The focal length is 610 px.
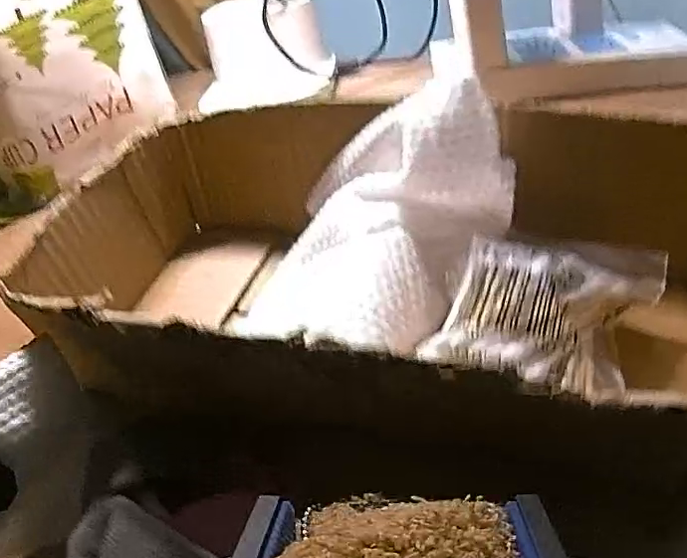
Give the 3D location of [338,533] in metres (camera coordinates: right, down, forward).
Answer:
(-0.001, 0.045, 0.103)

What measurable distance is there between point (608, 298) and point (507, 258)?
3.7 cm

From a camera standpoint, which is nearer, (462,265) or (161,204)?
(462,265)

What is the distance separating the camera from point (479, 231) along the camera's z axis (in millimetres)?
217

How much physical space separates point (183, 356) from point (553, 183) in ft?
0.497

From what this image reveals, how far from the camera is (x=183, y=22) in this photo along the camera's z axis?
0.519 metres

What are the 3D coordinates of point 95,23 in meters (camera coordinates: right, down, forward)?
(-0.169, -0.176, 0.367)

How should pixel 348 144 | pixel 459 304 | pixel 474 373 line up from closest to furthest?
1. pixel 474 373
2. pixel 459 304
3. pixel 348 144

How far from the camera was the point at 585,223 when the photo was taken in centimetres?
23.0

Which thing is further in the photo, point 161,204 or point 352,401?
point 161,204

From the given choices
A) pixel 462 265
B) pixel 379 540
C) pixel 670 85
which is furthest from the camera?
pixel 670 85

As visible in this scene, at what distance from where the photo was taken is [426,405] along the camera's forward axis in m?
0.145

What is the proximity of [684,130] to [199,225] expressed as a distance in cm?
24.0

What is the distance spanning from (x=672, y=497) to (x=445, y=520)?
0.081 meters

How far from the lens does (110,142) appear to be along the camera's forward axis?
0.416 m

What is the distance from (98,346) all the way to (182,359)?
40mm

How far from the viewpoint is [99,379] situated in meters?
0.213

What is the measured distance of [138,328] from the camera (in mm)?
168

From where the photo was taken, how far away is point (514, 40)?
398 mm

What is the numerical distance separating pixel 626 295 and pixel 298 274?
128 millimetres

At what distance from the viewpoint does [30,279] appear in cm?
22.8

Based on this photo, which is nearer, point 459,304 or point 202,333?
point 202,333

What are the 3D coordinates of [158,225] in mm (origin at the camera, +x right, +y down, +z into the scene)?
(-93, -28, 301)
